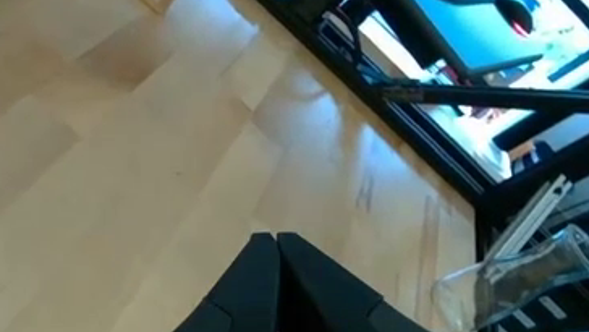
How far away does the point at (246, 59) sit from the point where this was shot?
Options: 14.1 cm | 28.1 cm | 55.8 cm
55.8 cm
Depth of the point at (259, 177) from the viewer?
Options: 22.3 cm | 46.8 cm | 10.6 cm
46.8 cm
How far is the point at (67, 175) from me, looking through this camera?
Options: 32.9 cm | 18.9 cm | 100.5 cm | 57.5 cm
32.9 cm
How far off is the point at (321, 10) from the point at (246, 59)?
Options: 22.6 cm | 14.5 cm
14.5 cm
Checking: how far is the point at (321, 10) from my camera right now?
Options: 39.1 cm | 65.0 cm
65.0 cm
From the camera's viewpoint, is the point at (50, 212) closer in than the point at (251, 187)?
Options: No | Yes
Yes
